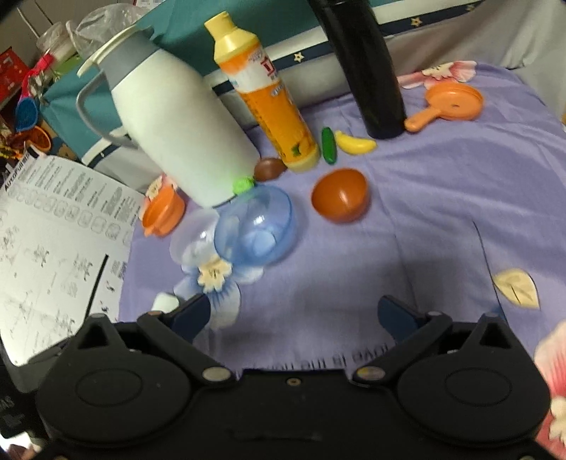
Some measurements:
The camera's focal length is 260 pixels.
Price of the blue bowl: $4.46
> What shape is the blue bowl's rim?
The blue bowl's rim is round.
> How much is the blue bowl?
The blue bowl costs $4.46.
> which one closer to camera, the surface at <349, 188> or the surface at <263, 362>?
It looks like the surface at <263, 362> is nearer.
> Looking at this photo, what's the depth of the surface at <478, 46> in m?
Roughly 0.27 meters from the viewpoint.
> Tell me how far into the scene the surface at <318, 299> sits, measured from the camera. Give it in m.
0.26 meters from the camera.
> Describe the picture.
A black gripper reaches over a purple flowered cloth holding a white jug, an orange bottle, a black cylinder, small bowls, a toy-like orange pan and small food-shaped items.
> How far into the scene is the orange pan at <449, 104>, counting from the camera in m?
Roughly 0.30 meters from the viewpoint.
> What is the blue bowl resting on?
A purple flowered cloth
